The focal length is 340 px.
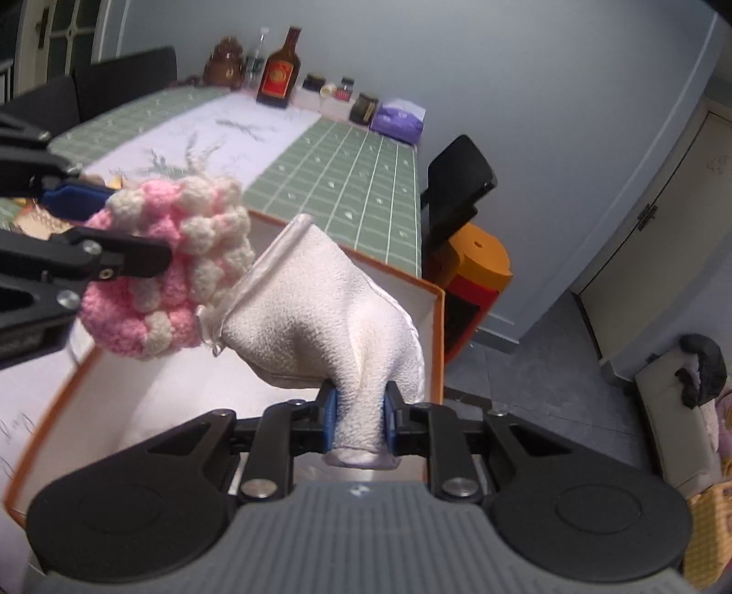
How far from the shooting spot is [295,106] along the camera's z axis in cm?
90.9

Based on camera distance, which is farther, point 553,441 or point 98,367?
point 98,367

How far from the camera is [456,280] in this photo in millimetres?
1035

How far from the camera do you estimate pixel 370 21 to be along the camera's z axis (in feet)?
2.56

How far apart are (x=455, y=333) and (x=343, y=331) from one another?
3.638 ft

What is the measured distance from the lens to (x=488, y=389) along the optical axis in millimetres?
1472

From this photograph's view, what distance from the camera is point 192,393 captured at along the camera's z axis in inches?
11.02

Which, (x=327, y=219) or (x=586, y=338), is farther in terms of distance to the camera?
(x=586, y=338)

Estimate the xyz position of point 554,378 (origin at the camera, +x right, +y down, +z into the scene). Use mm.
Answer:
(1090, 399, 1698)

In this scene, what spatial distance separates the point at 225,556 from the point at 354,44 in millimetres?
1174

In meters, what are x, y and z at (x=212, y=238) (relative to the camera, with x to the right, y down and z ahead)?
(-0.069, -0.032, 0.145)

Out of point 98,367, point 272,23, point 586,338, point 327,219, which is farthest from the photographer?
point 586,338

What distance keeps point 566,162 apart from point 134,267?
1.32 m

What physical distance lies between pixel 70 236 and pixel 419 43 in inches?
43.72

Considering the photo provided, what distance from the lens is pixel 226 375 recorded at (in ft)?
1.00

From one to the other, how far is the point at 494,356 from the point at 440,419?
1.69 meters

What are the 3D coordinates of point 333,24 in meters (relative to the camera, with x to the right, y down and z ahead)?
(-0.088, -0.878, 0.793)

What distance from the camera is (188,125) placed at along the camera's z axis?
0.62 meters

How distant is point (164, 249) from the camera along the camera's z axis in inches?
5.06

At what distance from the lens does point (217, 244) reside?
0.499ft

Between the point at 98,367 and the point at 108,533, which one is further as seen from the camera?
the point at 98,367

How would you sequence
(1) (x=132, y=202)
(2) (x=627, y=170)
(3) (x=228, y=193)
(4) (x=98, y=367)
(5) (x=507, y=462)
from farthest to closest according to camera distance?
(2) (x=627, y=170)
(4) (x=98, y=367)
(3) (x=228, y=193)
(1) (x=132, y=202)
(5) (x=507, y=462)

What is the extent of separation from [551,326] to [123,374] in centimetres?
231.4
